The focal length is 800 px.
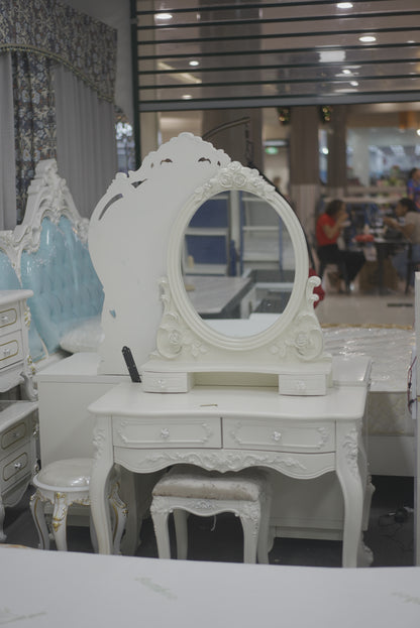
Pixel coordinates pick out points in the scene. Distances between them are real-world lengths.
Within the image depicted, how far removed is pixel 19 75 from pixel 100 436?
2647 millimetres

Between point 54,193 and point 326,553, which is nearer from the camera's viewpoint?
point 326,553

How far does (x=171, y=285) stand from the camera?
113 inches

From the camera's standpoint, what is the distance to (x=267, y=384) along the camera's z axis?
289 cm

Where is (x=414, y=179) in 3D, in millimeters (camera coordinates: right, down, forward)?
(2839, -1865, 11078)

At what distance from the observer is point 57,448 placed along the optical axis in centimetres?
327

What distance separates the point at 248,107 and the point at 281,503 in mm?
3640

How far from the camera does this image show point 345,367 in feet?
10.0

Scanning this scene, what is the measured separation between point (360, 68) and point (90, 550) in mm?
4164

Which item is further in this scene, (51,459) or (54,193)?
(54,193)

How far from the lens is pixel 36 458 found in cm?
387

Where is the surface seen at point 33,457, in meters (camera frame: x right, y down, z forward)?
(-0.84, 0.68, 3.79)

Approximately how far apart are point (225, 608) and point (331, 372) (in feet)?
4.14

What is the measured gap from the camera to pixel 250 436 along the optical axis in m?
2.60

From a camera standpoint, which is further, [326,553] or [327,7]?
[327,7]

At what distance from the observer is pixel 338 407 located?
258 cm

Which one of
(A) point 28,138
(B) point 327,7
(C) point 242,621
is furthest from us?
(B) point 327,7

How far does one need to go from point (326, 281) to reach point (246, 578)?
29.1 feet

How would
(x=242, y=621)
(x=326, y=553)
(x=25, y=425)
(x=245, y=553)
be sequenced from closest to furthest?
(x=242, y=621), (x=245, y=553), (x=326, y=553), (x=25, y=425)

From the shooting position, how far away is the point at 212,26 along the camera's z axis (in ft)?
19.6

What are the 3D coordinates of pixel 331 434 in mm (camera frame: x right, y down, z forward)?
(387, 386, 2541)

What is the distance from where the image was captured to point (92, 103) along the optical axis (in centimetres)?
557

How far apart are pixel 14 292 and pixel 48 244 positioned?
975 millimetres
